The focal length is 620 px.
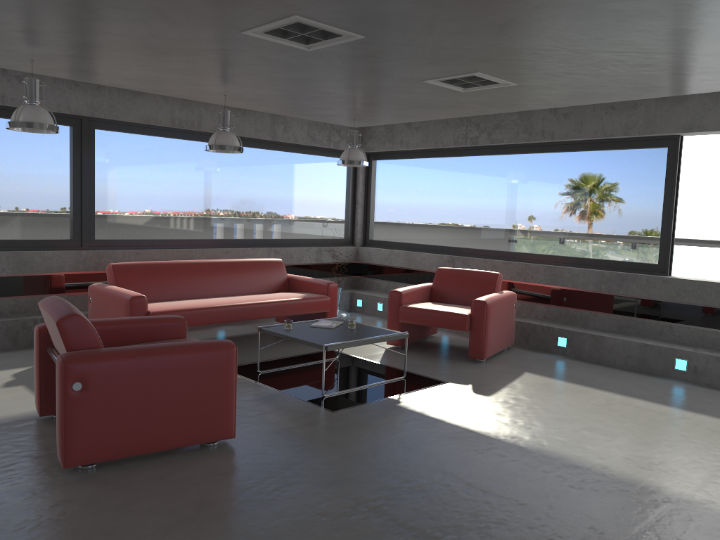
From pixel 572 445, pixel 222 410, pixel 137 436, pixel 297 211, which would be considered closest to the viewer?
pixel 137 436

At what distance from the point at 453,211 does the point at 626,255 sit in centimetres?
253

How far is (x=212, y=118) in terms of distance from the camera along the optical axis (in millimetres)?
7969

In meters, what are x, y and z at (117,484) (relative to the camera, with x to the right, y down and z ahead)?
(-1.32, 1.17, 3.38)

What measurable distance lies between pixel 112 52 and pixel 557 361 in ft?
17.1

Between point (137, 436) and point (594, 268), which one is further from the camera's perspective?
point (594, 268)

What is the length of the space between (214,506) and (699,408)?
4117 millimetres

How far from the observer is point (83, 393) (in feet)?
11.4

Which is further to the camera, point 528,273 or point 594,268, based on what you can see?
point 528,273

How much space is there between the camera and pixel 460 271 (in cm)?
747

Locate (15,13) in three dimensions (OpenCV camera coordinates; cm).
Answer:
(-209, -156, 379)

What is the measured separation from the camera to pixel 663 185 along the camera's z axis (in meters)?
6.75

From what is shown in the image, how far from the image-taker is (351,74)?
5.09 m

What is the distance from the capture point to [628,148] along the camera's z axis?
22.9 feet

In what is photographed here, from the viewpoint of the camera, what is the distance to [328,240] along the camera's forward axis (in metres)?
9.65

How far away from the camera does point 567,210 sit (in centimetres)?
756

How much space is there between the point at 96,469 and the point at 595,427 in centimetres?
342

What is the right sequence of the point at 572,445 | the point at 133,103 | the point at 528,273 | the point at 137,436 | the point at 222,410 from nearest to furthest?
the point at 137,436
the point at 222,410
the point at 572,445
the point at 133,103
the point at 528,273

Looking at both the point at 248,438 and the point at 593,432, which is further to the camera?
the point at 593,432

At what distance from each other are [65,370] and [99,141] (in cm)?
448

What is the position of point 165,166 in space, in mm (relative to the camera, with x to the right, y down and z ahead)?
(-2416, -1289, 7749)

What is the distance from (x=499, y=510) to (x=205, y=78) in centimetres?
425

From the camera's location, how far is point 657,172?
6.79 m
